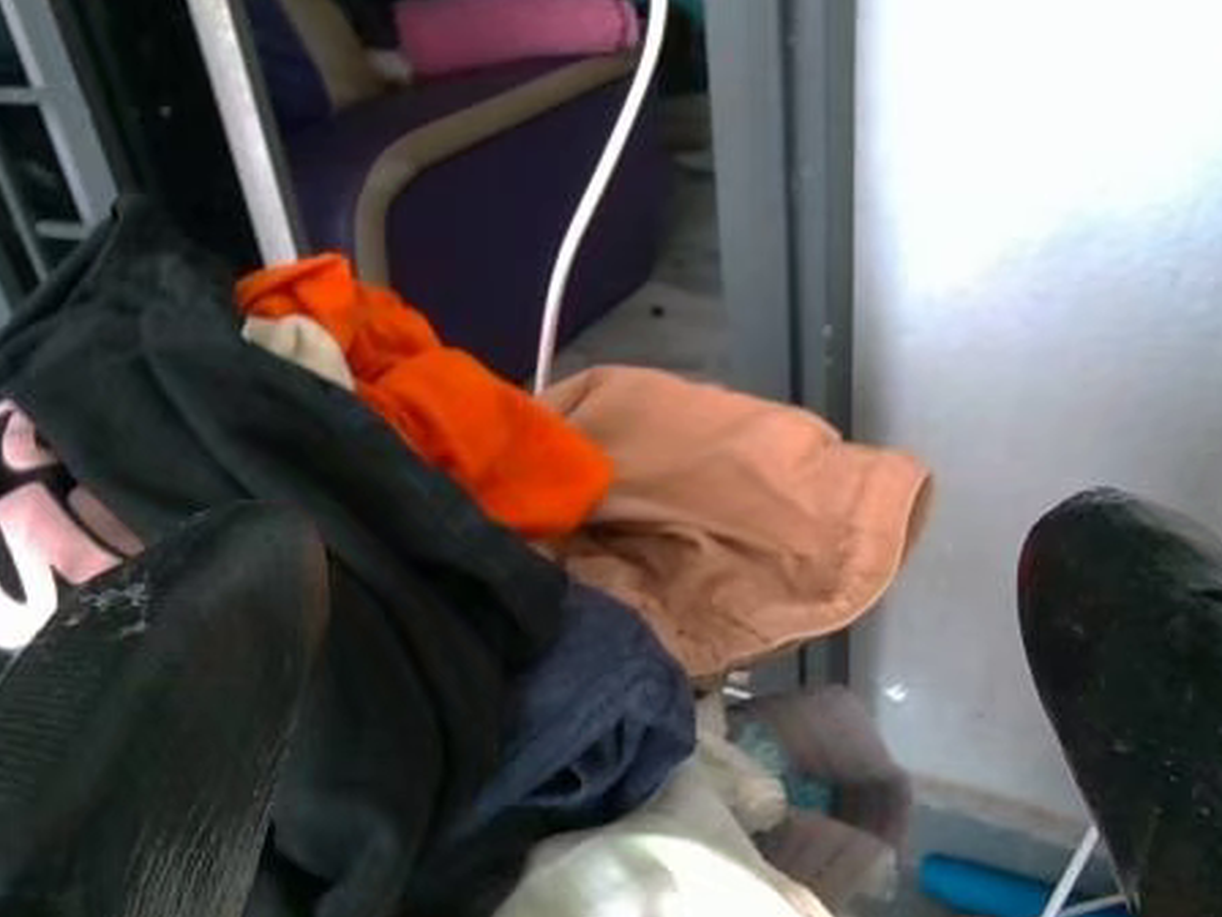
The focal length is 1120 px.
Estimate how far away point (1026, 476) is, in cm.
79.2
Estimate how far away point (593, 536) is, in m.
0.413
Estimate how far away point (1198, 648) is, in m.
0.073
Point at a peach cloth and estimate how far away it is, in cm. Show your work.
Pixel: (533, 473)
Opposite edges: (276, 268), (585, 515)
Size in the image = sqrt((585 - 276)^2 + (515 - 268)^2) = 396 px
Real size: about 13.4 cm
Distance from the camera = focal length * real size / size in the image = 1120 * 13.4 / 396 = 37.9 cm
